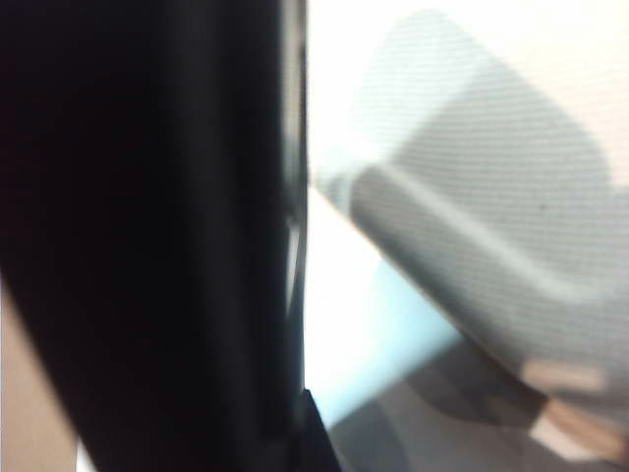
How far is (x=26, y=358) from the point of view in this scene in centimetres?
34.5

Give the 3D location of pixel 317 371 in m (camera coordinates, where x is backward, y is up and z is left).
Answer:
(-0.178, -0.054, 0.001)

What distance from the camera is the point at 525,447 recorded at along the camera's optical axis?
11.8 cm

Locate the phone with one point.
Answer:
(148,237)

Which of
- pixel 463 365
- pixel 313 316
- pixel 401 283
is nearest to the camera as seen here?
pixel 463 365

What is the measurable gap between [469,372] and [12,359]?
13.85 inches

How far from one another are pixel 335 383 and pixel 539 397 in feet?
0.244

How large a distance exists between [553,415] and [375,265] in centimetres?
7.3

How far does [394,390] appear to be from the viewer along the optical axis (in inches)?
5.93

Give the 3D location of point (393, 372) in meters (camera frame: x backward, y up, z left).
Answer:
(-0.152, -0.047, -0.025)

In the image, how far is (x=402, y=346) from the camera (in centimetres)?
15.1

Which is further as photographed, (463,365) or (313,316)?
(313,316)

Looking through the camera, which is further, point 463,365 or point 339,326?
point 339,326

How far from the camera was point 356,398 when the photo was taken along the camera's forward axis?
0.530 feet

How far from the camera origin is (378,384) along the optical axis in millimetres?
156

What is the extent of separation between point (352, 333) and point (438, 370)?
3.8cm

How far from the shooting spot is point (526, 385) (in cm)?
12.1

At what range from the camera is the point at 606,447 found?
10.5cm
